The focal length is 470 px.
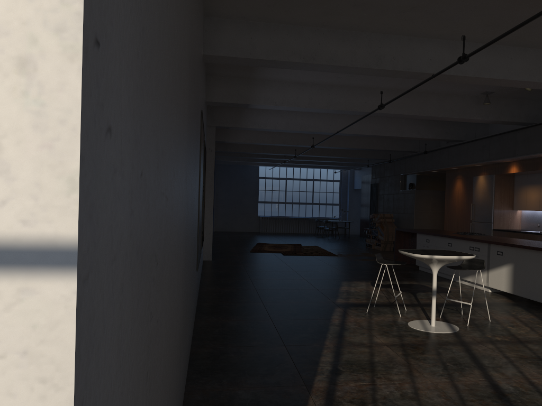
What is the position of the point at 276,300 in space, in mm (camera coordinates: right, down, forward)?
(-232, 1358, 7325)

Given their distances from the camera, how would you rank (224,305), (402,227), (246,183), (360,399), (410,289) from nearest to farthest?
(360,399)
(224,305)
(410,289)
(402,227)
(246,183)

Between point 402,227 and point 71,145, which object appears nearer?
point 71,145

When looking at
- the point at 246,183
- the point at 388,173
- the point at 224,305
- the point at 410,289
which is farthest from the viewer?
the point at 246,183

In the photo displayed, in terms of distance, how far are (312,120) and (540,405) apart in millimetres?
9753

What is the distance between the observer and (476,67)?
22.7ft

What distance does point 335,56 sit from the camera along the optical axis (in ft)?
21.5

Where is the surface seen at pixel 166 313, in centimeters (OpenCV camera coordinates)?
(-50, 40, 188)

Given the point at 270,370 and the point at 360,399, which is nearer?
the point at 360,399

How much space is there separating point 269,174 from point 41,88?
987 inches

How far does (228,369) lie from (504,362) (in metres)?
2.68

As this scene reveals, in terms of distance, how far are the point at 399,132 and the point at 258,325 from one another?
8650 millimetres

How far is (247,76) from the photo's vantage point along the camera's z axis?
909cm

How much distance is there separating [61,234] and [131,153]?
15.8 inches

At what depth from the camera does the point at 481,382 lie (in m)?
4.06

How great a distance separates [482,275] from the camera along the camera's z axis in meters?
8.76

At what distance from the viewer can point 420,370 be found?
14.2 ft

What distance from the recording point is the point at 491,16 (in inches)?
235

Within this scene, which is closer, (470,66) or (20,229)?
(20,229)

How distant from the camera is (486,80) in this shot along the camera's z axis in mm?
7067

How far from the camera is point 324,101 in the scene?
9520mm

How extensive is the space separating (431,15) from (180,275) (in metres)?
4.98

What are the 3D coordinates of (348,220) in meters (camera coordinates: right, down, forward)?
(3.17, 0.41, 25.83)
